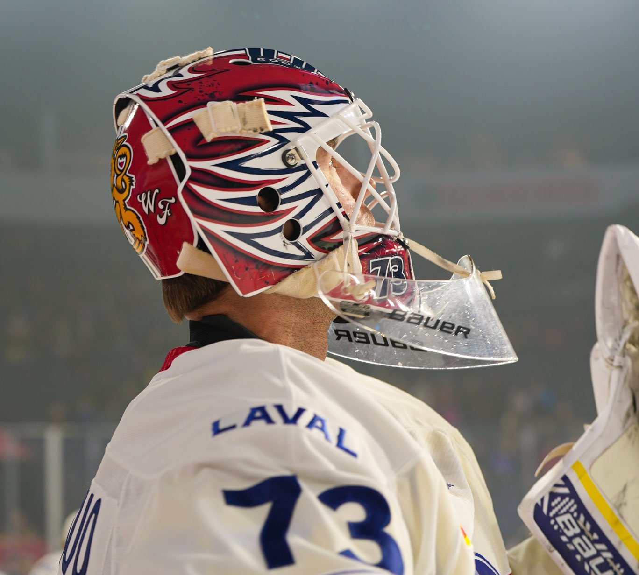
Input: How wide is the red helmet shell at pixel 227,170, so I know how far to open the claw? No need to be exact.
Output: 0.3 m
Input: Does the goalie mask at pixel 280,198 have a width larger than 0.5 m? (yes/no)
Output: No
Input: distance the goalie mask at pixel 280,198 and the tiger logo at pixel 124,194
No need to be exact.
Output: 0.2 m
Input: Judging true size rather than image size, which is larger, the goalie mask at pixel 280,198 or the tiger logo at pixel 124,194?
Output: The goalie mask
Input: Tell me which of the number 73 on jersey at pixel 330,498 and the tiger logo at pixel 124,194 is more distant from the lens.
Output: The tiger logo
